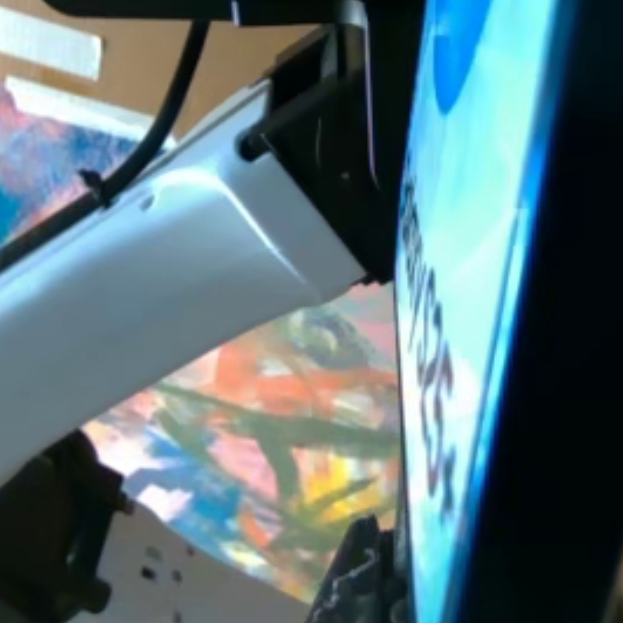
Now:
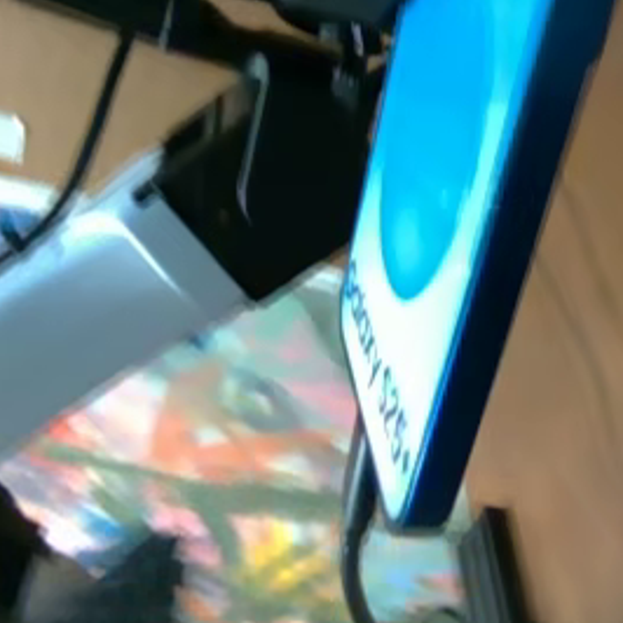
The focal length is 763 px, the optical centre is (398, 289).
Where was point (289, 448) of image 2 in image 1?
[351, 385]
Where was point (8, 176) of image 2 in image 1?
[85, 97]
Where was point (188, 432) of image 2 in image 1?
[253, 361]
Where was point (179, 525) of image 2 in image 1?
[238, 453]
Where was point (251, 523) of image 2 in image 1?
[310, 455]
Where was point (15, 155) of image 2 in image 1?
[92, 73]
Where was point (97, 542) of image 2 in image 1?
[158, 462]
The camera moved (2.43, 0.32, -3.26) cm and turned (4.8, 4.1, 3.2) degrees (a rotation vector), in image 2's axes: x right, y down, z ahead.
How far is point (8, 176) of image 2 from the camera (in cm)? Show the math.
In image 1: (85, 97)
Lens distortion: small
Without the rotation = (85, 97) rotated by (-4.8, -4.1, -3.2) degrees = (16, 178)
Disparity in x = 16 − 8 = 8 px, too small to triangulate
Estimated depth ≈ 84.1 cm
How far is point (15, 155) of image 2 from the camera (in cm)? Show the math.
In image 1: (92, 73)
Lens distortion: small
Without the rotation = (92, 73) rotated by (-4.8, -4.1, -3.2) degrees = (23, 154)
Disparity in x = 23 − 15 = 8 px, too small to triangulate
Estimated depth ≈ 82.5 cm
